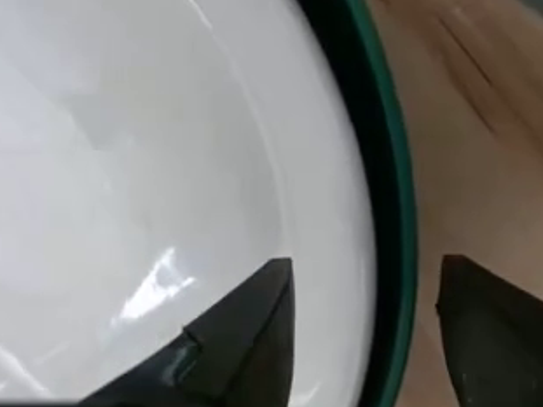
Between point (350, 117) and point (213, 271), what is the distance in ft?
0.247

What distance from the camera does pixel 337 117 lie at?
141 mm

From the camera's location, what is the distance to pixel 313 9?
13.8 cm

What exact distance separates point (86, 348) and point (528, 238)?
0.516ft

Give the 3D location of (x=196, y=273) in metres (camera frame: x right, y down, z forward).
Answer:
(-0.024, 0.023, 0.192)

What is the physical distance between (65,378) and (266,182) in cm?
11.2

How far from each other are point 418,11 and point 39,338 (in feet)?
0.578

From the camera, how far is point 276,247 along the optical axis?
0.576 feet

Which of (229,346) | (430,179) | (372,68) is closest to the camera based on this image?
(229,346)

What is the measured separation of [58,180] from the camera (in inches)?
7.86

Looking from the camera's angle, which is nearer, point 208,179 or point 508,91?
point 508,91

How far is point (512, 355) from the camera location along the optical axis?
0.074 meters

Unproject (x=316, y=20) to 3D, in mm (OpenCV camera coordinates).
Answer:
(11, -46, 139)

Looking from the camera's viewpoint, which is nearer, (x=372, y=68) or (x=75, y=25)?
(x=372, y=68)

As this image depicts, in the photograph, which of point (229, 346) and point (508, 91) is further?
point (508, 91)

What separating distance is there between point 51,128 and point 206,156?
0.186 ft

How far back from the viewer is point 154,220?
0.192m

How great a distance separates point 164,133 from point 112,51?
0.096 feet

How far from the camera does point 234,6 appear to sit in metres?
0.148

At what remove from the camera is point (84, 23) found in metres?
0.177

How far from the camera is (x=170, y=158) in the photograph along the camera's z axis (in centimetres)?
18.3

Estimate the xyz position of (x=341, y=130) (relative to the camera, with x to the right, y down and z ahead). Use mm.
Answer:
(18, -19, 142)

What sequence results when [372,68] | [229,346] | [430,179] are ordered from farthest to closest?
[430,179]
[372,68]
[229,346]
